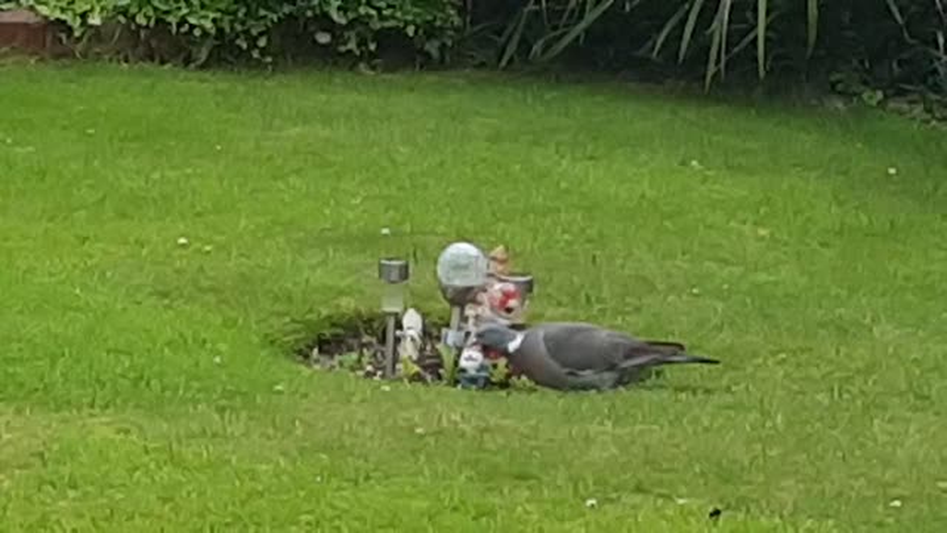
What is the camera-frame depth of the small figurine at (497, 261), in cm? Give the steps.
Edges: (499, 244), (499, 274)
Real span across the line of sight ≈ 8.2 cm
Apparent span = 274 - 244 = 30 px
Focal length ≈ 2360 px
Depth = focal length × real span / apparent span = 2360 × 8.2 / 30 = 645.1 cm
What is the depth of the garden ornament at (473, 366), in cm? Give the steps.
Edges: (473, 345), (473, 388)
Real span across the line of sight ≈ 10.8 cm
Apparent span = 388 - 345 = 43 px
Depth = focal length × real span / apparent span = 2360 × 10.8 / 43 = 592.7 cm
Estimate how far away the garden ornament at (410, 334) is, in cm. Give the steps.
Edges: (411, 307), (411, 361)
Real span across the line of sight ≈ 13.9 cm
Apparent span = 361 - 307 = 54 px
Depth = focal length × real span / apparent span = 2360 × 13.9 / 54 = 607.5 cm
